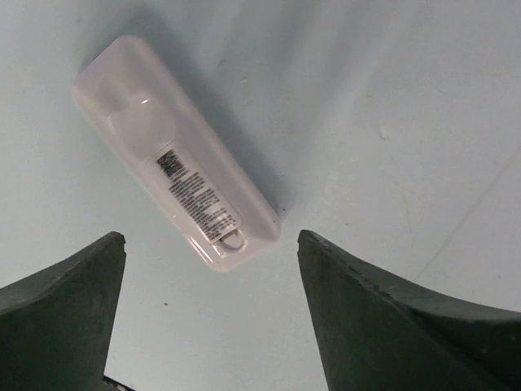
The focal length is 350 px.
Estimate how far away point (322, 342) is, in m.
0.119
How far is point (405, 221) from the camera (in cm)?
19.4
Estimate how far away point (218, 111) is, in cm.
18.7
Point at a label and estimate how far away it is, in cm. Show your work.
Pixel: (198, 195)
Edges: (163, 152), (227, 233)
Apparent span = √((227 - 163)² + (233 - 152)²) = 103 px
Actual span ≈ 5.3 cm
Distance from the camera = focal length · actual span / apparent span = 350 · 5.3 / 103 = 18.0 cm
